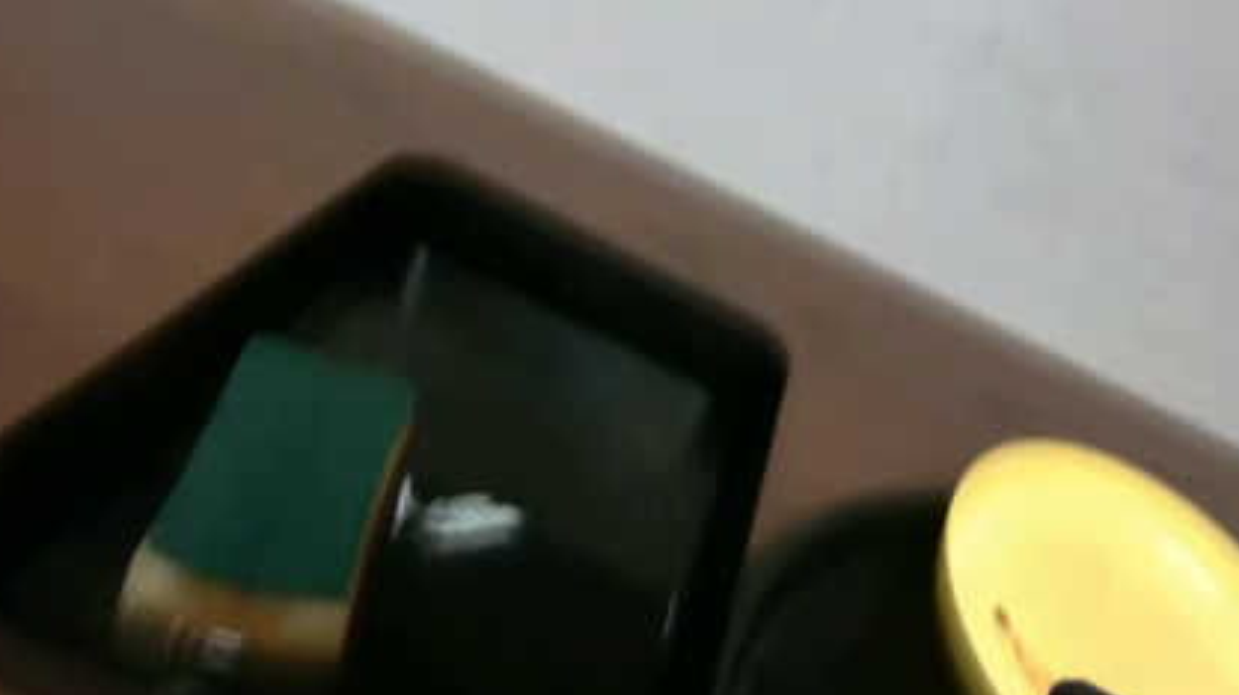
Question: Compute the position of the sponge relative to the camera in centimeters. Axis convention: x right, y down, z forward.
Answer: (-9.3, 3.4, 25.3)

